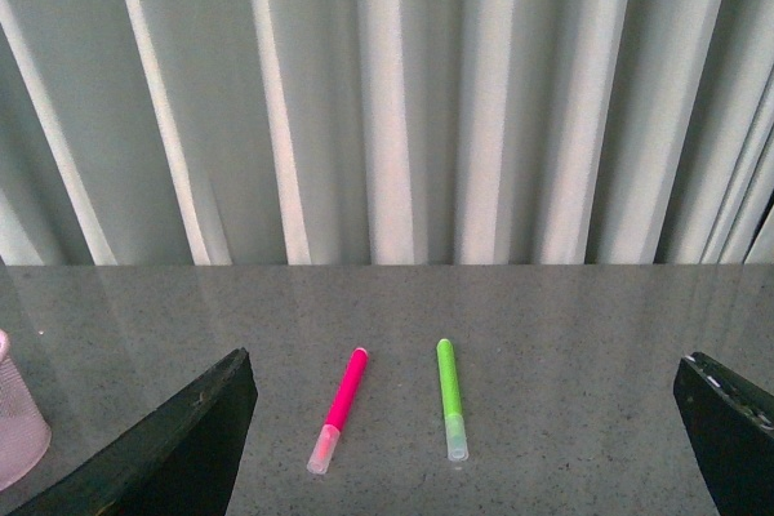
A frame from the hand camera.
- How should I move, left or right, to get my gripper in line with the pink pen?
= left
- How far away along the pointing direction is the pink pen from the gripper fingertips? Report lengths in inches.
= 8.5
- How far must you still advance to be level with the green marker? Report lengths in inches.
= 9.6
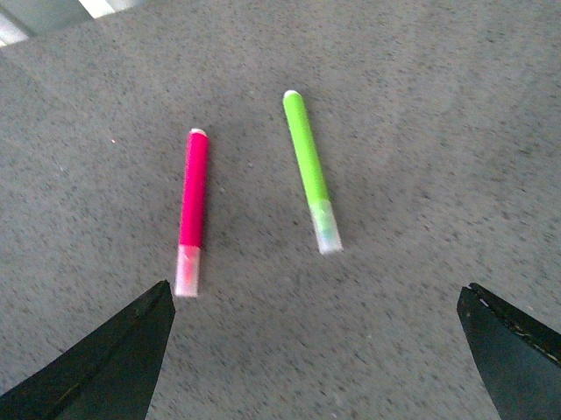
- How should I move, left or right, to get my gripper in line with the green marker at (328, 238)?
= right
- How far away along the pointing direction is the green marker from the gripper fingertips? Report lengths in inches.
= 4.8
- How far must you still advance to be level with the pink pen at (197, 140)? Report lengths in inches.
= 7.8
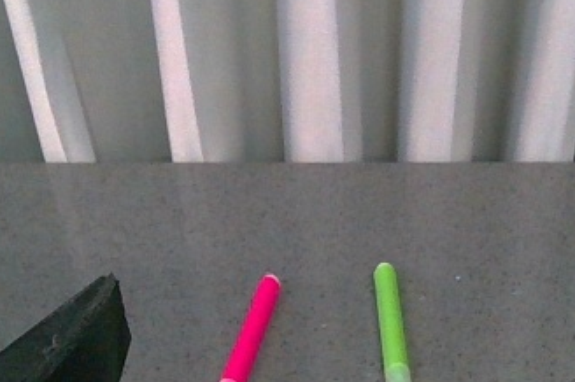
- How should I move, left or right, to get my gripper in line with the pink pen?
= left
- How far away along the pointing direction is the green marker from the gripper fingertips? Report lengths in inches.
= 9.4
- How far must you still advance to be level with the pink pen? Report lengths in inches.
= 8.5
